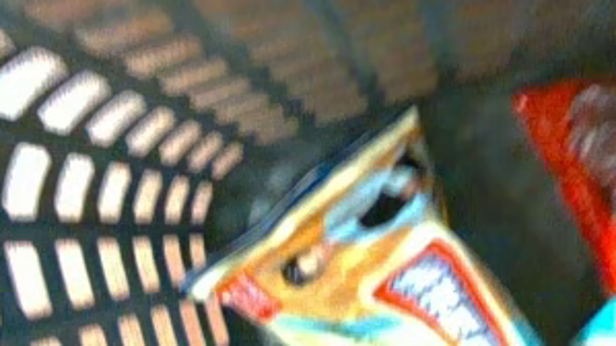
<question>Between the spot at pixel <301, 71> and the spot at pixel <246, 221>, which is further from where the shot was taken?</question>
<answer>The spot at pixel <246, 221>.</answer>
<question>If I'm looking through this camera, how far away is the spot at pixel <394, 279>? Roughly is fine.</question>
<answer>29 centimeters.</answer>
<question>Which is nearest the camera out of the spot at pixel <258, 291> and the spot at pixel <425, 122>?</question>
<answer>The spot at pixel <258, 291>.</answer>
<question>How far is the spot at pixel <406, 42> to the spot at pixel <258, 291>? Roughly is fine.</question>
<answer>12 centimeters.</answer>
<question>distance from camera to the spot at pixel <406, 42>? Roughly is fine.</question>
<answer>27 centimeters.</answer>
